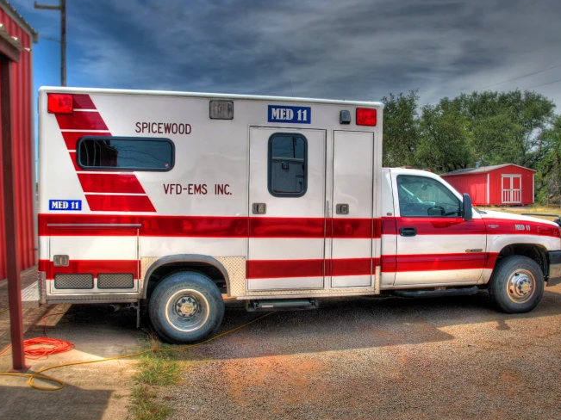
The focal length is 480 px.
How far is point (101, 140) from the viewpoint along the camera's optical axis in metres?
5.21

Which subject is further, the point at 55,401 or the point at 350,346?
the point at 350,346

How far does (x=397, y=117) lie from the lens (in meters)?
42.9

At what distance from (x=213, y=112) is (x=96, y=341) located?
285cm

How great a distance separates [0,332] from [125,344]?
164cm

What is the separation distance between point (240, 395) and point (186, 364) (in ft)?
3.04

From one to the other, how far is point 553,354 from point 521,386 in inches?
42.7

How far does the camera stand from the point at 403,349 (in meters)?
5.16

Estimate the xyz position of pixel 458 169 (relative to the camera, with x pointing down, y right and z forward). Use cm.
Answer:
(-400, 1734, 4591)

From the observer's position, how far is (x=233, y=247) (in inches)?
211

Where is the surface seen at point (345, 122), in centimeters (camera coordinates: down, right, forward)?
(-103, 76, 557)

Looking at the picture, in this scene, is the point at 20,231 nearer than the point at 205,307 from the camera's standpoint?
No

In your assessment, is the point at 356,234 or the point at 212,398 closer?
the point at 212,398

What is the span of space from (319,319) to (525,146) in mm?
58026

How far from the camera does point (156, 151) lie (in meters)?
5.29

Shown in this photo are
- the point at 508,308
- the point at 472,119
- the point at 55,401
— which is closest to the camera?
the point at 55,401

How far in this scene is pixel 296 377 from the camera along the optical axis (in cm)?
446

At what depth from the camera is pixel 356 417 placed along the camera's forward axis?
11.9 feet

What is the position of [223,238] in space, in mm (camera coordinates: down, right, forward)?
(321, -630, 5351)

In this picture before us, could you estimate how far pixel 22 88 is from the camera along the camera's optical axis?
382 inches

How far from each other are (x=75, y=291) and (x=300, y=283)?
2428mm

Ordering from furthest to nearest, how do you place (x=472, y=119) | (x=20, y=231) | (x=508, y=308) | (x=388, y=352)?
(x=472, y=119), (x=20, y=231), (x=508, y=308), (x=388, y=352)

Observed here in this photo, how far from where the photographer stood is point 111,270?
5.19 meters
